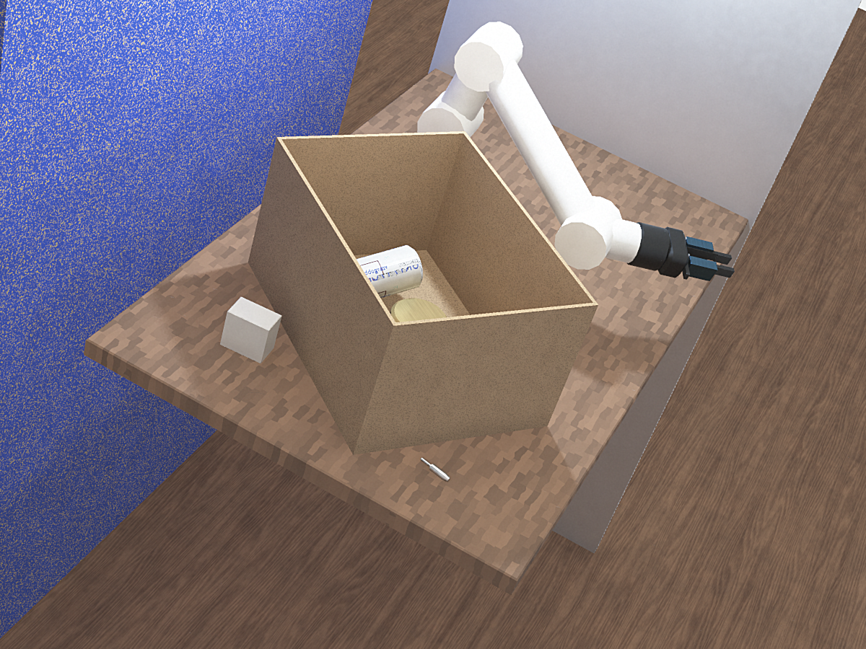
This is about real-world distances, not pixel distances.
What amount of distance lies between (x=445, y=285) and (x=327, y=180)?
257 mm

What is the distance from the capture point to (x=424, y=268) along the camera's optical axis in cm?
224.8

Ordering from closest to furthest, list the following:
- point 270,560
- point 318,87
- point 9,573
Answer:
1. point 9,573
2. point 318,87
3. point 270,560

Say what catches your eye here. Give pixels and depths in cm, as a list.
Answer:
- plug [436,471]: 190.1 cm

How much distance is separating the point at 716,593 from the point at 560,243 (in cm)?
131.7

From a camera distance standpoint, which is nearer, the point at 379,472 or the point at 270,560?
the point at 379,472

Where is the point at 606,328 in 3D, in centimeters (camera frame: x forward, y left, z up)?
(225.6, -26.6, -0.6)

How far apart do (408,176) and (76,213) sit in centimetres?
48.1

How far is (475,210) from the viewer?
214.6cm

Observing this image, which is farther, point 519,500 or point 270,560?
point 270,560

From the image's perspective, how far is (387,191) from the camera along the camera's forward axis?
2169 mm

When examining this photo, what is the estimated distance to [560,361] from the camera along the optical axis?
6.409ft

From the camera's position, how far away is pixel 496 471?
194.2 cm

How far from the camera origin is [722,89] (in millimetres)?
2529

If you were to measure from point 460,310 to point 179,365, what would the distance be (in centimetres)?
45.7

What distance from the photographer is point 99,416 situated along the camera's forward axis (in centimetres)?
253.6

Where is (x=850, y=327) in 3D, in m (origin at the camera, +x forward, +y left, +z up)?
(4.112, -1.167, -0.009)

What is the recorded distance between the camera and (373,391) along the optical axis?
182.8 centimetres
